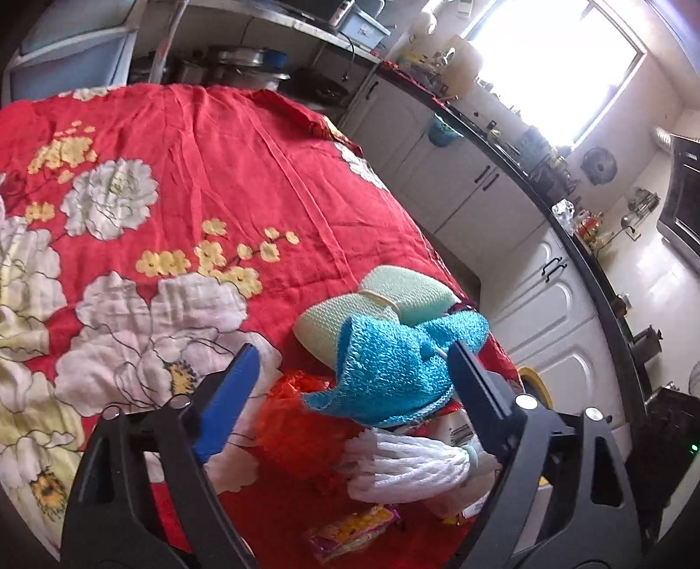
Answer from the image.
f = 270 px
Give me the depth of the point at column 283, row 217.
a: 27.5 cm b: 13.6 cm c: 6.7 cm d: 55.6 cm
a: 27.5 cm
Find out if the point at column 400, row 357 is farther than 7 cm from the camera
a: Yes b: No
a: Yes
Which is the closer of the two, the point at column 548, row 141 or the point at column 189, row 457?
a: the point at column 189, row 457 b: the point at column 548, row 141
a: the point at column 189, row 457
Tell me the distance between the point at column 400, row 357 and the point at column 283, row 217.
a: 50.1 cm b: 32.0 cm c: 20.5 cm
c: 20.5 cm
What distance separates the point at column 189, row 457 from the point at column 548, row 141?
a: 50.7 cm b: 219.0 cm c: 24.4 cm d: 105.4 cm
b: 219.0 cm
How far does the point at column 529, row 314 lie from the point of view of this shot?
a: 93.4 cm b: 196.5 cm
a: 93.4 cm
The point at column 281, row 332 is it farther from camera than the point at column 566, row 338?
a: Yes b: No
b: No
